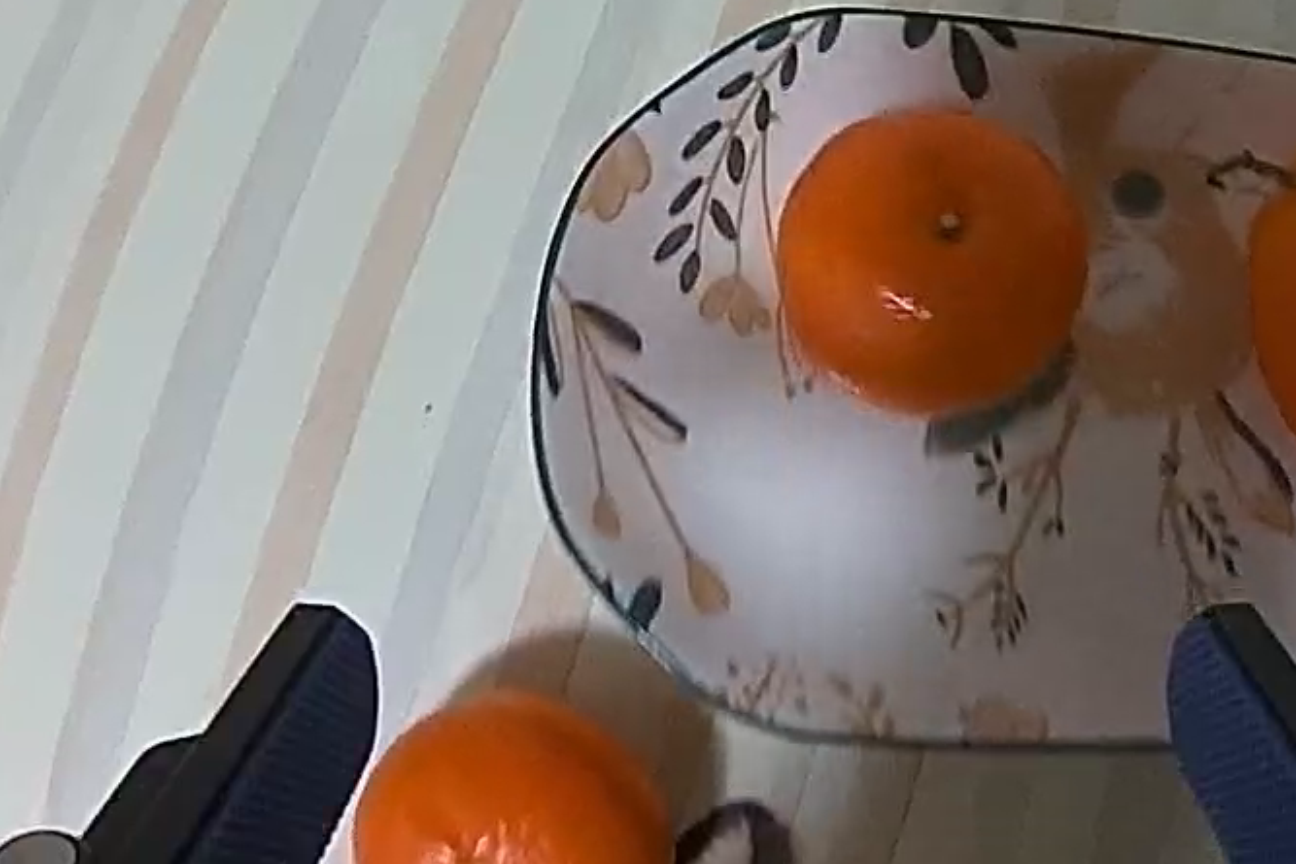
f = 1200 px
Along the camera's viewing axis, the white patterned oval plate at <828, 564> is 25 centimeters out.
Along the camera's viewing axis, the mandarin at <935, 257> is 22 centimeters out.
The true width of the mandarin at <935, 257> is 6 centimeters.
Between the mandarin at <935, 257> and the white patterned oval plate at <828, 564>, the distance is 8 centimeters.
